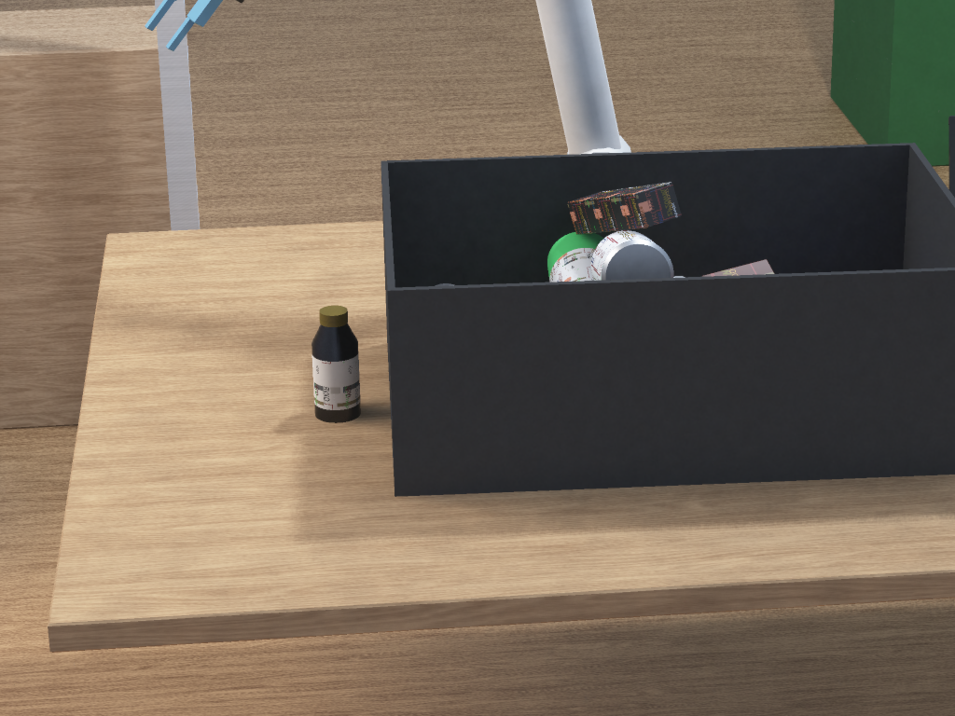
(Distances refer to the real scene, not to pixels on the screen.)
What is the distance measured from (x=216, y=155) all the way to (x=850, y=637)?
98.17 inches

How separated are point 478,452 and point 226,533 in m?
0.262

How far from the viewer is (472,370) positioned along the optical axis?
233.6cm

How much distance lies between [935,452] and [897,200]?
0.415m

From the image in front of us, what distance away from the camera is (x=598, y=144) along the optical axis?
278.4cm

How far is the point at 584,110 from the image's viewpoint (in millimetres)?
2767

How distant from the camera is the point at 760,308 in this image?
232.6 cm

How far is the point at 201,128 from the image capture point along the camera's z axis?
5609 millimetres

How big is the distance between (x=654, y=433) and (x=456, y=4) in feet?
14.398

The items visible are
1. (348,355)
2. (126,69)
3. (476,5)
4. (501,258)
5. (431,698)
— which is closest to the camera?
(348,355)

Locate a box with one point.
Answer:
(625, 209)

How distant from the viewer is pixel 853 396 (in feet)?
7.770

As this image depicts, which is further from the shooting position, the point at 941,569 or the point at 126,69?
the point at 126,69

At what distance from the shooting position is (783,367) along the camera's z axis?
7.717 ft

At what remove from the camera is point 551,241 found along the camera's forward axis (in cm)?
270.7

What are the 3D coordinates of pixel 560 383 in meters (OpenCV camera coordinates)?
(0.082, 0.025, 2.346)

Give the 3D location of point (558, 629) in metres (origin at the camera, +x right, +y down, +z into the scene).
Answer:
(0.114, 0.385, 3.389)

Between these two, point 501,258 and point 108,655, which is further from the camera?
point 108,655
